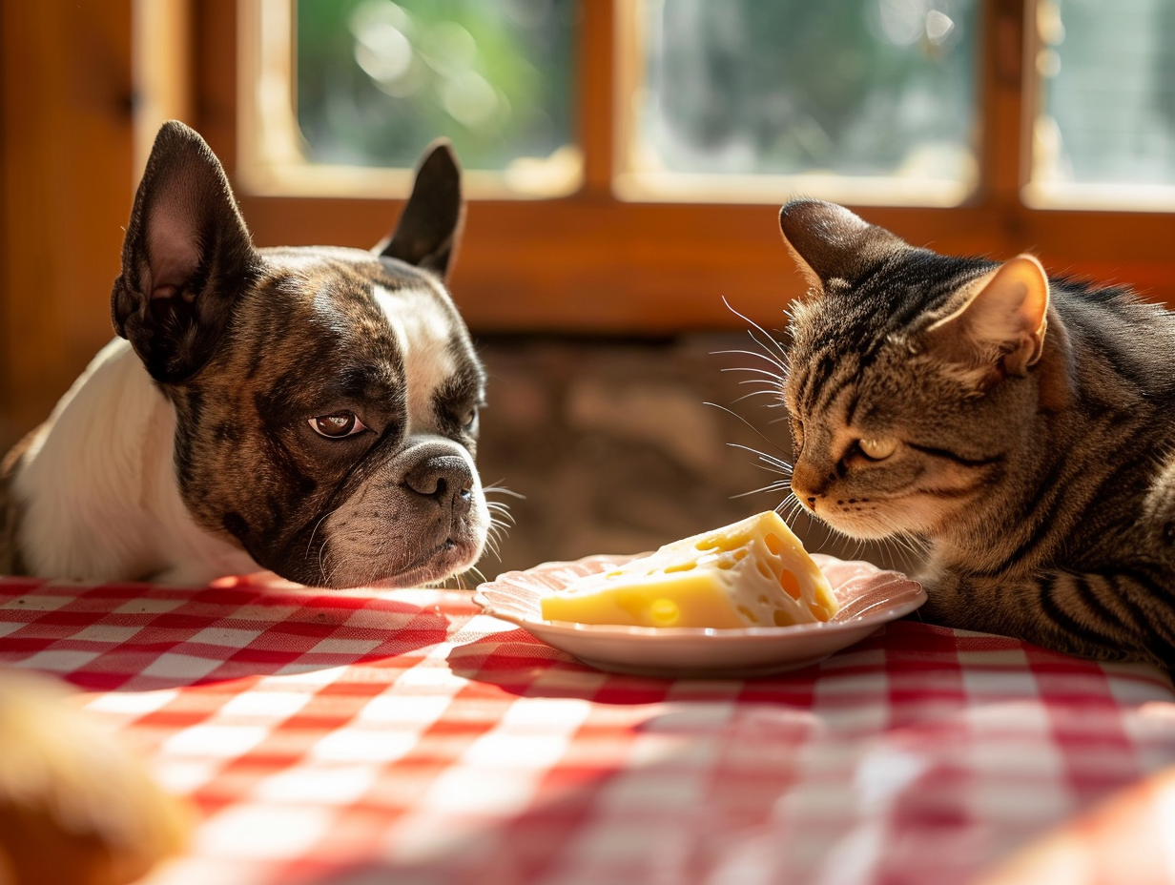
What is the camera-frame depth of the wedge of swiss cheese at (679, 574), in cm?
85.4
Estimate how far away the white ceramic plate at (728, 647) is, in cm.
83.7
